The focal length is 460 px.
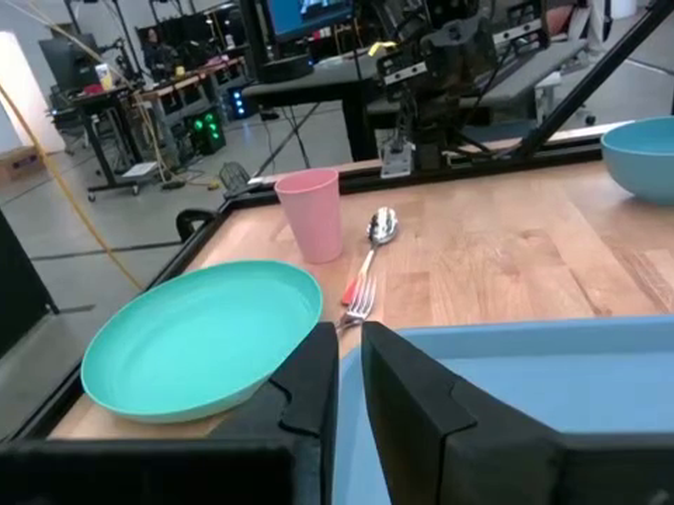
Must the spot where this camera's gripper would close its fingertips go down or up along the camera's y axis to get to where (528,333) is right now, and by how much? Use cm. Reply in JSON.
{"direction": "down", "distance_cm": 4.6}

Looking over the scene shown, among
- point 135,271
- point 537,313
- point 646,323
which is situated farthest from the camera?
point 135,271

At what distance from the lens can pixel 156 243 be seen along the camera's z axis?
314.2 centimetres

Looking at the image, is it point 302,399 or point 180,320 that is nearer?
point 302,399

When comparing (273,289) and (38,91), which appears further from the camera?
(38,91)

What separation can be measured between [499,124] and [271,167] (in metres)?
2.82

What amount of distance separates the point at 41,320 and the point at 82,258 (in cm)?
86.1

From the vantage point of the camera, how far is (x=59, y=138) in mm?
4833

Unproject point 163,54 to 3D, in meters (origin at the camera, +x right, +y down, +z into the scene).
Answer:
(-1.793, -2.051, 4.556)

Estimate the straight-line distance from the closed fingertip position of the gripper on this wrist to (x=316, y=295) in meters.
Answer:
0.37

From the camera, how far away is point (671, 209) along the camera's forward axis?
1.813 ft

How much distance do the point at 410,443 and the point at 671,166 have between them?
58.0cm

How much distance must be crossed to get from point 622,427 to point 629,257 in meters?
0.23

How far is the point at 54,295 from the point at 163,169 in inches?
79.23

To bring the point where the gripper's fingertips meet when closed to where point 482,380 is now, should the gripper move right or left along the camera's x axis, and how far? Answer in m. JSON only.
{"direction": "right", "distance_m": 0.114}

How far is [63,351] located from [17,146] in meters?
3.70

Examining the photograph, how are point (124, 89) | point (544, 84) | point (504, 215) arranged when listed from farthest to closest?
1. point (124, 89)
2. point (544, 84)
3. point (504, 215)

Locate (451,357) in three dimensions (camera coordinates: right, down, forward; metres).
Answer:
(0.098, 0.091, 0.400)

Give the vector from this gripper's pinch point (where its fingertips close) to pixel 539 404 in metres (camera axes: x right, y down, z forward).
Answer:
(0.146, 0.091, 0.231)

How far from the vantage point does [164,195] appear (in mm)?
4096

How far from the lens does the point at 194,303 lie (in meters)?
0.55

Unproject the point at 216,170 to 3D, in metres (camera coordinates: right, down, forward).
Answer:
(-1.166, -0.793, 4.323)

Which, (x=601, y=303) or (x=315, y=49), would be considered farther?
(x=315, y=49)

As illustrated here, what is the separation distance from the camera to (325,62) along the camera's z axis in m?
1.51

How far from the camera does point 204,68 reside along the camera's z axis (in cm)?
483.9

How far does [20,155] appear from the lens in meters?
4.72

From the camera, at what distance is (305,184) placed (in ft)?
2.02
